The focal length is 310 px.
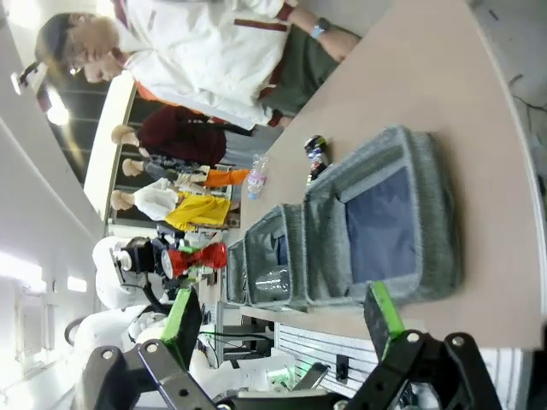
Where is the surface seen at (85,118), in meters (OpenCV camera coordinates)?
(-3.586, -1.776, 4.964)

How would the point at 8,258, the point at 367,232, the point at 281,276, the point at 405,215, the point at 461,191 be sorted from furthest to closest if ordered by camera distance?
the point at 8,258
the point at 281,276
the point at 367,232
the point at 405,215
the point at 461,191

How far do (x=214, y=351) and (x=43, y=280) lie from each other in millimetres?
2090

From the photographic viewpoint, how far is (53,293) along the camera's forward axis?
9.360ft

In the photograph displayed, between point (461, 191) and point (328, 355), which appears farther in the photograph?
point (328, 355)

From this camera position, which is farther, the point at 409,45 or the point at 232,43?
the point at 232,43

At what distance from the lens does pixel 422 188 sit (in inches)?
13.27

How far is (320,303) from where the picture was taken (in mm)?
501

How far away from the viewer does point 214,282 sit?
94.93 inches

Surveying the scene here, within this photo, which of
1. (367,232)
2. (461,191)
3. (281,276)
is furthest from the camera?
(281,276)

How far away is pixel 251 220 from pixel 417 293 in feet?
3.083

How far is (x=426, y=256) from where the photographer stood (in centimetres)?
31.7

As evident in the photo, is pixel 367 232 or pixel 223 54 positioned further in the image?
pixel 223 54

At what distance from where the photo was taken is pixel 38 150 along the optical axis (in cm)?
240.5

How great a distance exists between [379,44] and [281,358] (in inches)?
41.71

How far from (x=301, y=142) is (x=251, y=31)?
0.336 meters

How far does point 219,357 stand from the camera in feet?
7.243

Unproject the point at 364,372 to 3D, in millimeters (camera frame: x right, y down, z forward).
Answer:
(228, 407, 685)

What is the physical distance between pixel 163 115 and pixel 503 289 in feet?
7.219

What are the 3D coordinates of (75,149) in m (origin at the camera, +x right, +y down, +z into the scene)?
(-3.711, -1.151, 4.893)

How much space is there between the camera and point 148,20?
2.189 ft

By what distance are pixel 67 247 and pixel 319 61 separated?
12.992 ft

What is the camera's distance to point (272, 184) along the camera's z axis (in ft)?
3.432
